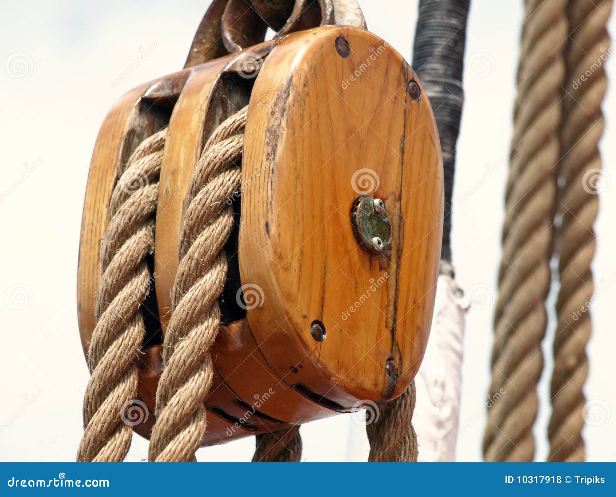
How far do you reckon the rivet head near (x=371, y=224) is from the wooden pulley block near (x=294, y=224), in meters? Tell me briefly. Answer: approx 0.070m
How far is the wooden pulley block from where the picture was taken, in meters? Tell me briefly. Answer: Roughly 0.756m.
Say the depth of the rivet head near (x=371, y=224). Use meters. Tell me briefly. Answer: Estimated at 0.805m.
